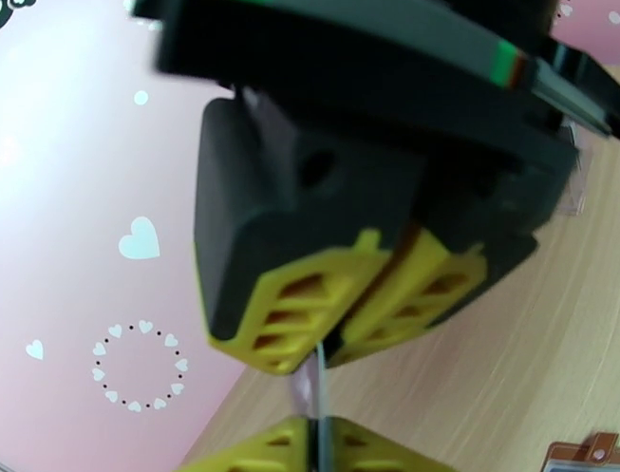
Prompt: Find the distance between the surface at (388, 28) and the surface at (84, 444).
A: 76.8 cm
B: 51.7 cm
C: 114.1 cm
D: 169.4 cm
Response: A

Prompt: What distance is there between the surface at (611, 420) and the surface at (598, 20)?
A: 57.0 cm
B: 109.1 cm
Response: A

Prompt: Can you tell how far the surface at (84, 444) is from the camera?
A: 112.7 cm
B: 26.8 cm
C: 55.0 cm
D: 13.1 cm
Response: C

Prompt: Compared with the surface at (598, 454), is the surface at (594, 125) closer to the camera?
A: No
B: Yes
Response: B

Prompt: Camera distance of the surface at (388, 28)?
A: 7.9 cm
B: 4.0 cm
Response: B

